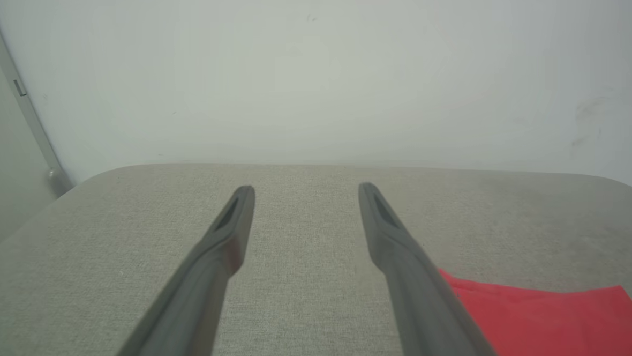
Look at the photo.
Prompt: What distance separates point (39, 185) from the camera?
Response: About 65 cm.

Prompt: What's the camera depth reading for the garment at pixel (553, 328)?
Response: About 23 cm.

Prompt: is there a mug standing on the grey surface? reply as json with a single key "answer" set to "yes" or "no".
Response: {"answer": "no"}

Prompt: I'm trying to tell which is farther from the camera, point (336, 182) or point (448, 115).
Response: Point (448, 115).

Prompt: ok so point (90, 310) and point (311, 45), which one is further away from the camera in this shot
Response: Point (311, 45).

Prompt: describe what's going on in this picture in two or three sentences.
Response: a gripper's dark grey fingers reach over a mostly bare grey surface with a plain pale wall behind it. something red that looks like cloth lies in the lower right corner, partly cut off by the edge of the photo.

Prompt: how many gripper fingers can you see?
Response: there are two gripper fingers in view.

